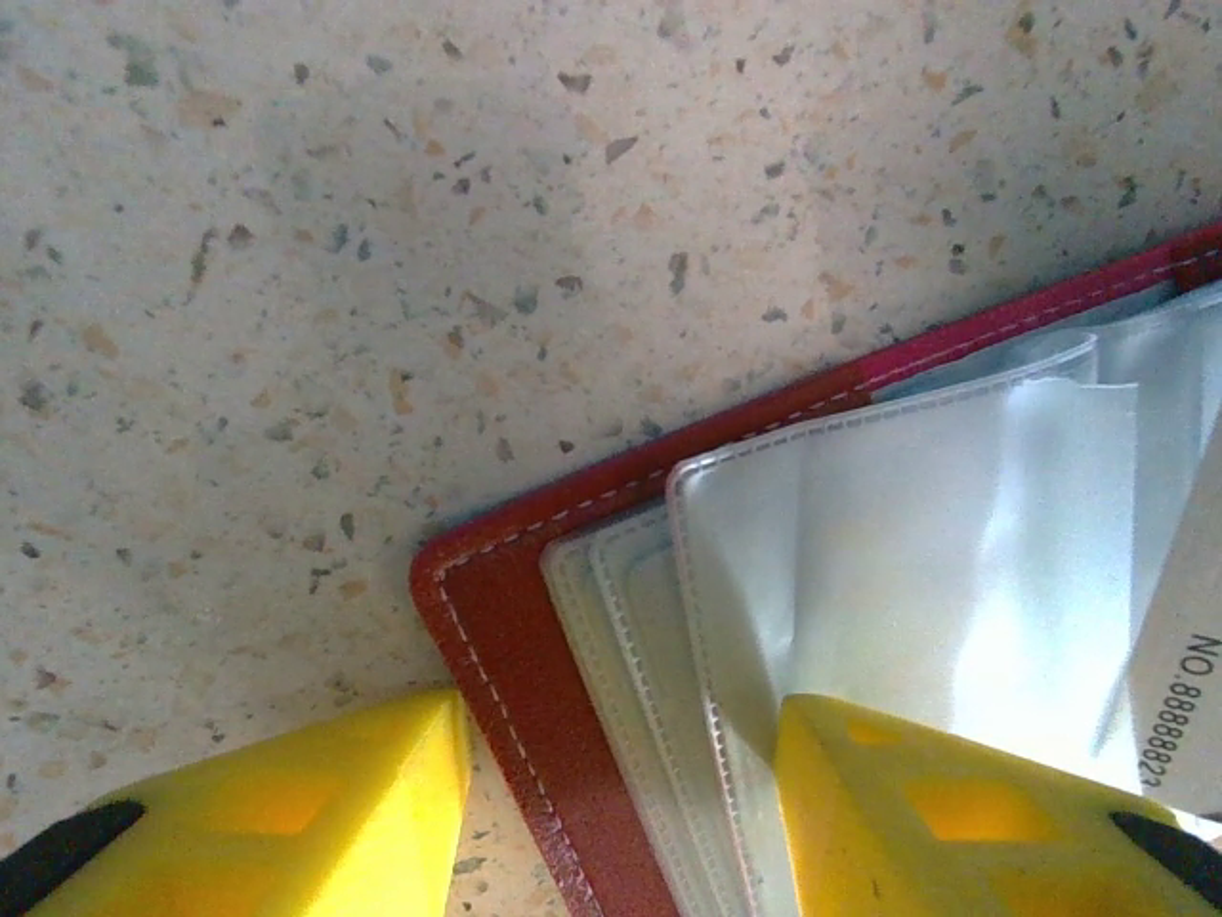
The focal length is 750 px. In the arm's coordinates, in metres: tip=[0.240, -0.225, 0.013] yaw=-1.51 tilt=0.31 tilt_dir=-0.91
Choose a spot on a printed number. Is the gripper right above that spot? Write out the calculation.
Printed number: at (1186, 707)
Going straight down, the gripper lands at: (620, 728)
Offset right in the image: about 0.082 m
Offset up in the image: about -0.005 m, ignoring height (the point only appears above the landing spot because of the viewpoint)
Image right, in the arm's axes = (cos(yaw), sin(yaw)) = (cos(-1.51), sin(-1.51)) = (0.061, -0.998)
Image up, in the arm's axes = (-sin(yaw), cos(yaw)) = (0.998, 0.061)
Move = offset right * image right + offset up * image up = 0.082 * (0.061, -0.998) + (-0.005) * (0.998, 0.061) = (0.000, -0.082) m
New position = tip + move = (0.240, -0.225) + (0.000, -0.082) = (0.240, -0.307) m
Distance to move = sqrt(0.000^2 + (-0.082)^2) = 0.082 m
Lined up (within 0.02 m)? 0.082 >= 0.02, so no
